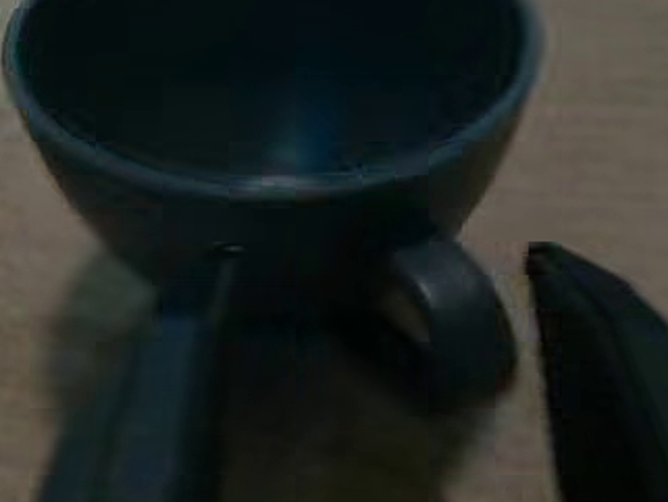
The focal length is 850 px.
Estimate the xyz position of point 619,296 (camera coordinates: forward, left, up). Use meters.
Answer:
(0.092, -0.030, -0.005)

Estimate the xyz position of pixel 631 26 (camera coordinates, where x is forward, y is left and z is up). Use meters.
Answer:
(0.257, -0.090, 0.069)

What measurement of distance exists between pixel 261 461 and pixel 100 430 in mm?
76

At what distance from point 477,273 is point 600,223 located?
3.24 inches

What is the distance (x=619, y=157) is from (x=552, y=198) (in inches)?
0.98

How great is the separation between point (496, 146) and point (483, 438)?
52mm

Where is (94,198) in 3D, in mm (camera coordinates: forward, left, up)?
(123, 35, 8)

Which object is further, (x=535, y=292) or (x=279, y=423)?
(x=279, y=423)

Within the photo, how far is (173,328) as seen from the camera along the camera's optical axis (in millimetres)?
86

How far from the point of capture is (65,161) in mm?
120

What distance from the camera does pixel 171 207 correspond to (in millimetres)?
116

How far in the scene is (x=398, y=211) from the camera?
119 mm

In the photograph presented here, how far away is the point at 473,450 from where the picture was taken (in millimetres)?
148

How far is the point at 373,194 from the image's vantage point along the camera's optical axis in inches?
4.53

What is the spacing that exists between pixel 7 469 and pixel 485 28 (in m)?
0.115

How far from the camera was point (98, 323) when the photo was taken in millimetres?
168

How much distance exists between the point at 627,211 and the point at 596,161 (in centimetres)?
1.8

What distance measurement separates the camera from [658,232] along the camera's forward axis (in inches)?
7.48

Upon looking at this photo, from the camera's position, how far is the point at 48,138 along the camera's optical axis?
0.119m

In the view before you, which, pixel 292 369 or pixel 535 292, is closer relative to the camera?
pixel 535 292

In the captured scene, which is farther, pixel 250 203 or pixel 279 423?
pixel 279 423
